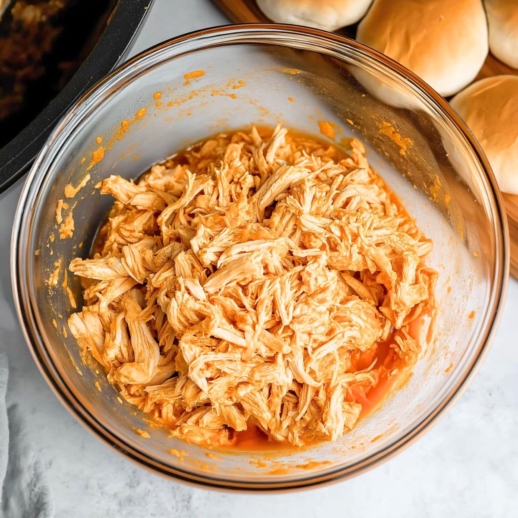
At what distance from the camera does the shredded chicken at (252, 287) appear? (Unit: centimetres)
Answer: Looks like 36.0 centimetres.
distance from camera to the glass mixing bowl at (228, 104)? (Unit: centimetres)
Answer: About 42.9 centimetres.
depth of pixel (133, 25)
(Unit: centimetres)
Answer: Its depth is about 37.7 centimetres.
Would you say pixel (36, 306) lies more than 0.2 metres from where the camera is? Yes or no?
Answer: Yes
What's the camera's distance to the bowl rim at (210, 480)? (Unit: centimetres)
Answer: 38.4 centimetres from the camera.
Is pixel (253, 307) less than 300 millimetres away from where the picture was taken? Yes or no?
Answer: No
